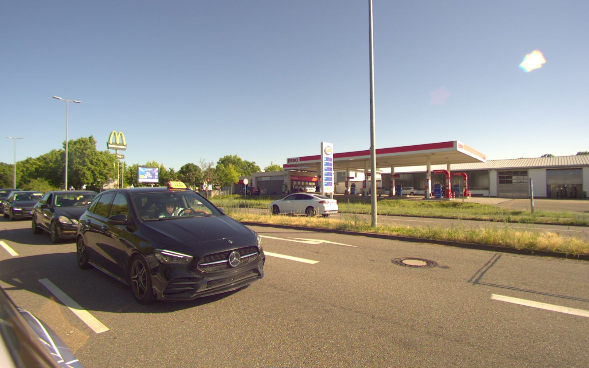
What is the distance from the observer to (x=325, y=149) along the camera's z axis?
3125cm

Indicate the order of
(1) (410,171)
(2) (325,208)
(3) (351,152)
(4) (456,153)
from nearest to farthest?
(2) (325,208) → (4) (456,153) → (3) (351,152) → (1) (410,171)

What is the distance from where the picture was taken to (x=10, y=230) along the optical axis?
39.2 ft

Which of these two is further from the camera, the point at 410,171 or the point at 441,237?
the point at 410,171

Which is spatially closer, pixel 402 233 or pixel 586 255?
pixel 586 255

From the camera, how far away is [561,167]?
141ft

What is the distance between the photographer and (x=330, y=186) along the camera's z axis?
32.1m

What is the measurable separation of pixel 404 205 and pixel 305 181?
30.1 meters

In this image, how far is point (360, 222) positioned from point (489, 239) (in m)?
3.82

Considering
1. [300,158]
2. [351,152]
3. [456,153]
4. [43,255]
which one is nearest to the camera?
[43,255]

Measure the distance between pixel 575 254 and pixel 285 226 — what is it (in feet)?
25.5

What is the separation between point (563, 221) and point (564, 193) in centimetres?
3705

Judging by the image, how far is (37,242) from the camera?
9.04 meters

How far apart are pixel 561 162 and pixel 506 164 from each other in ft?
22.4

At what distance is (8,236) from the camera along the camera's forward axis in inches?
407

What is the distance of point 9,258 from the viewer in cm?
678

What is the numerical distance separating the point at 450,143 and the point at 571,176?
2572 cm

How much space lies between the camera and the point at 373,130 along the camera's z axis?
983cm

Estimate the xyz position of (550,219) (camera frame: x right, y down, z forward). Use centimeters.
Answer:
(1399, 190, 1644)

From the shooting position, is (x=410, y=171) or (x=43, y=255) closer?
(x=43, y=255)

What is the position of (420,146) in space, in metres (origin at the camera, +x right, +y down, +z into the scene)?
(14.13, -3.88, 33.05)

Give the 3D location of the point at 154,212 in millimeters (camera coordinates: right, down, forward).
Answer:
(-2621, 545, 5912)

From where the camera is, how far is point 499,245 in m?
7.08
